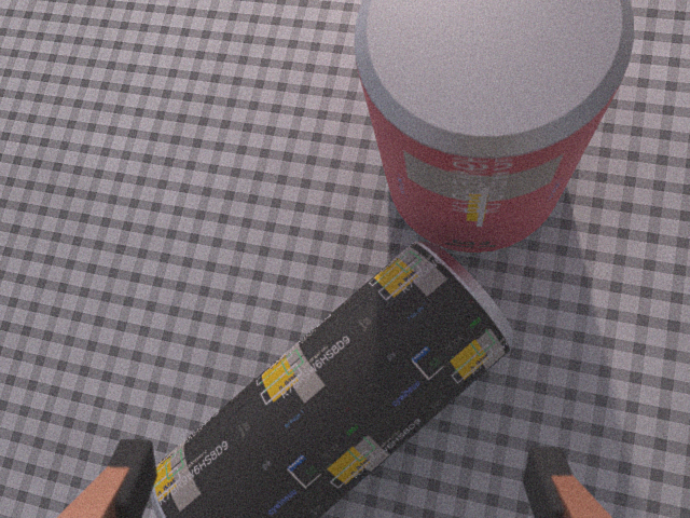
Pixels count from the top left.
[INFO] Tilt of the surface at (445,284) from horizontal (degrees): 6 degrees
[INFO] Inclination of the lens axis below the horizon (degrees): 74 degrees
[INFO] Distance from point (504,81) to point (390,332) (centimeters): 9 cm
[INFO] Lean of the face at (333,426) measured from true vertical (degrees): 73 degrees
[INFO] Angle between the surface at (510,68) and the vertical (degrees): 90 degrees
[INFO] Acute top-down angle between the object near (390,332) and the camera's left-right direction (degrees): 40 degrees
